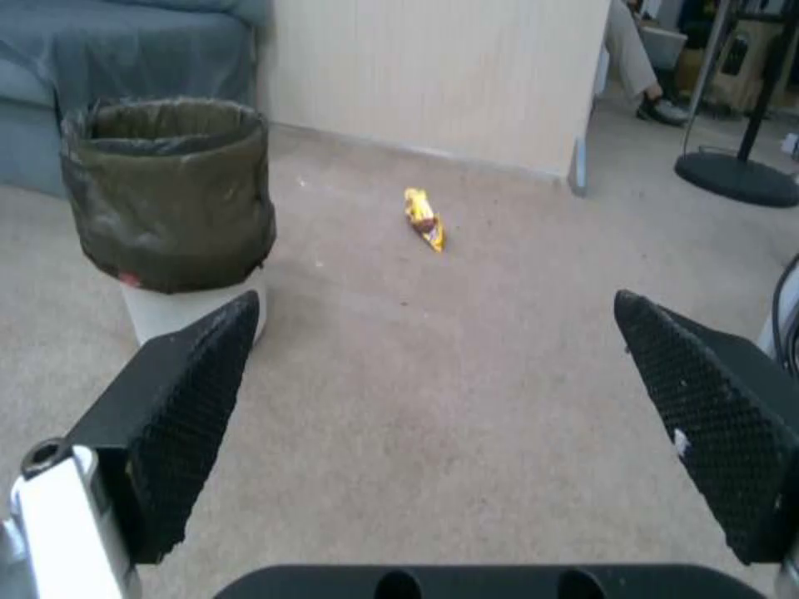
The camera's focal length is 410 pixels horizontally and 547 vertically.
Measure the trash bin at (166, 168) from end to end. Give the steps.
Actual size ~ 27.8 cm
Edge pixels: (160, 100), (177, 294)
Size in the image = sqrt((177 - 160)**2 + (294 - 100)**2) = 195 px
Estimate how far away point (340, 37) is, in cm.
150.3
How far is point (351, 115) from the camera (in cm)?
161.5
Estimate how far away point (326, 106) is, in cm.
162.5
